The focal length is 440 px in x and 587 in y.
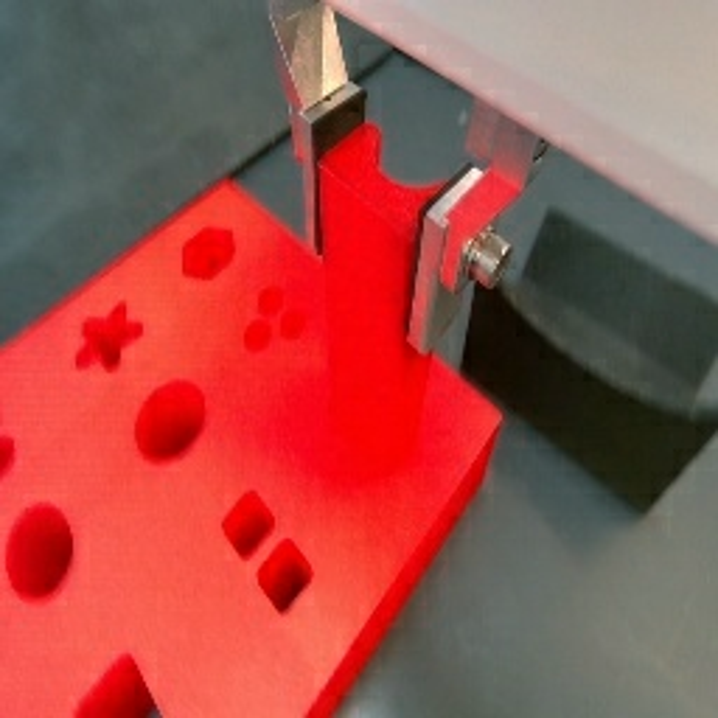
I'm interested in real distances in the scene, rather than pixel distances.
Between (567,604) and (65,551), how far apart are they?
25.5cm

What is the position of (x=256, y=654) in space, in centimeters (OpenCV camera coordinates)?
(-3.6, 8.4, 16.8)

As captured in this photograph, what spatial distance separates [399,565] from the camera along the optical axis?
0.593 ft

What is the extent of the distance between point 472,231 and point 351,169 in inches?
1.64

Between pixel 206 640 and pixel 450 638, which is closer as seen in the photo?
pixel 206 640

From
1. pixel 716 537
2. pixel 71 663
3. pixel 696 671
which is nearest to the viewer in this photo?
pixel 71 663

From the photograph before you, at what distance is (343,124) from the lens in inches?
5.28

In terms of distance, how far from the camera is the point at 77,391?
0.23 meters

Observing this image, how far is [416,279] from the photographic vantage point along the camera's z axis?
12.5 cm

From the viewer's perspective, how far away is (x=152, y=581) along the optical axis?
18.3 cm

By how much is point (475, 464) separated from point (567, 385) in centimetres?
6.8

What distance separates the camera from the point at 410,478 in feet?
0.65

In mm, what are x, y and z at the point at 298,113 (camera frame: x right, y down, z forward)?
(-15, -55, 129)

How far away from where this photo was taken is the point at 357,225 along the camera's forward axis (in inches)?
5.06

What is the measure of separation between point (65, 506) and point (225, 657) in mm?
97

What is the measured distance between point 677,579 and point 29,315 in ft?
1.40

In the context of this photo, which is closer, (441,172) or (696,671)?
(696,671)

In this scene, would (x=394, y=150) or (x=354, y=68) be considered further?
(x=354, y=68)

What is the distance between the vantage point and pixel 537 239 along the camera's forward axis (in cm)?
31.4

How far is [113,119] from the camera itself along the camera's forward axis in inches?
13.74

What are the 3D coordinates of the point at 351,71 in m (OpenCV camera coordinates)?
(0.002, -0.230, 0.460)

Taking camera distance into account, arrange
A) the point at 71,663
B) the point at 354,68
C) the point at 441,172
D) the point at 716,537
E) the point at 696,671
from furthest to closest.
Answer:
the point at 354,68, the point at 441,172, the point at 716,537, the point at 696,671, the point at 71,663

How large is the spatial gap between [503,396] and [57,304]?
12.77 inches
